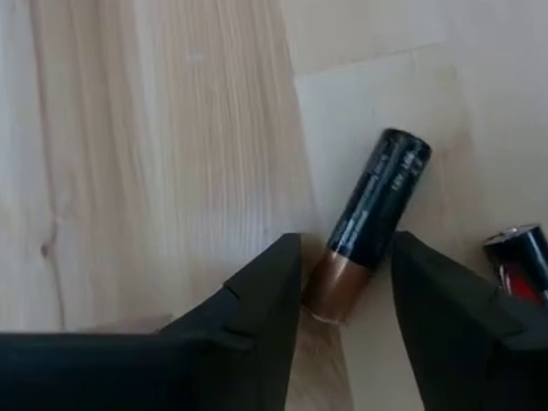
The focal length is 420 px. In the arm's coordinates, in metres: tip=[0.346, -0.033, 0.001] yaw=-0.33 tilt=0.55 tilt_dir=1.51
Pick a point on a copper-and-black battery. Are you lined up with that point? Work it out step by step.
Copper-and-black battery: pixel (363, 230)
Spot straight below the gripper: (347, 254)
Error right in the picture ≈ 0.004 m
Error up in the picture ≈ 0.006 m
Picture right, in the arm's axes = (cos(yaw), sin(yaw)) = (cos(-0.33), sin(-0.33)) = (0.946, -0.324)
Picture up, in the arm's axes = (-sin(yaw), cos(yaw)) = (0.324, 0.946)
Move = error right × picture right + error up × picture up = 0.004 × (0.946, -0.324) + 0.006 × (0.324, 0.946) = (0.006, 0.004) m
Target = tip + move = (0.346, -0.033) + (0.006, 0.004) = (0.352, -0.029) m
Distance to move = √(0.006² + 0.004²) = 0.007 m
Lined up (within 0.02 m)? 0.007 < 0.02, so yes
